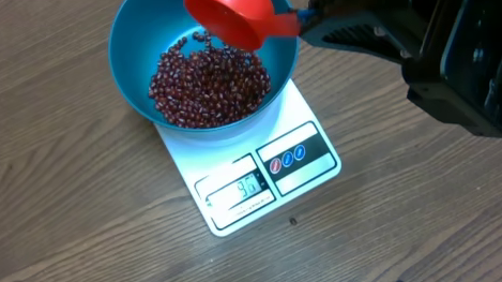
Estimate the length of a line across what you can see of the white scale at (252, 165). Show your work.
Actual size ~ 15.1 cm
Edges: (186, 183), (314, 116)
Size in pixels = sqrt((314 - 186)**2 + (183 - 116)**2) = 144 px
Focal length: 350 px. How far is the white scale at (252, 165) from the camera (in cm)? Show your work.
Distance = focal length * actual size / size in pixels = 350 * 15.1 / 144 = 36.7 cm
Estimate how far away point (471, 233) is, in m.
0.35
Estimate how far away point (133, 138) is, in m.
0.40
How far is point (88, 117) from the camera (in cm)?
41.0
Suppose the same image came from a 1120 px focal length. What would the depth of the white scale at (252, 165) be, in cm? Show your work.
Distance = focal length * actual size / size in pixels = 1120 * 15.1 / 144 = 117.4 cm
